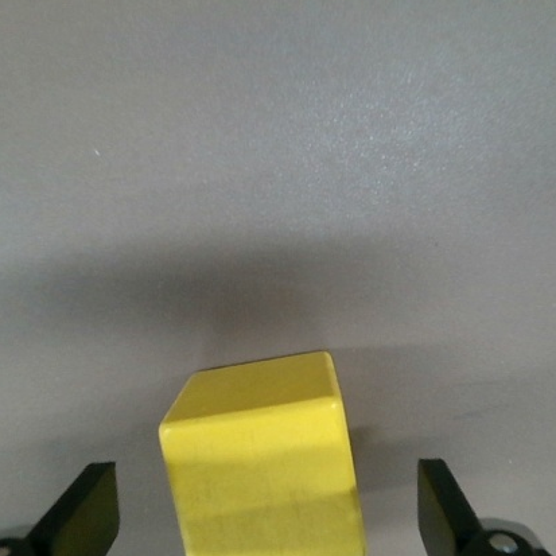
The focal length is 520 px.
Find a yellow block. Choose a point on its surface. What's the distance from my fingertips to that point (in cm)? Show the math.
Where the fingertips would meet: at (267, 471), depth ≈ 16.4 cm
Yellow block: at (255, 442), depth ≈ 14.2 cm
Ahead = object depth - fingertip depth = 14.2 - 16.4 = -2.2 cm
Right of the fingertips ≈ -0.2 cm
Down from the fingertips ≈ -1.6 cm
Straight-line distance = √(ahead² + right² + down²) = √((-2.2)² + (-0.2)² + (-1.6)²) = 2.7 cm
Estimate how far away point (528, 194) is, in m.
0.176
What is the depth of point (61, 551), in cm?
11.6
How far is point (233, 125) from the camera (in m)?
0.172
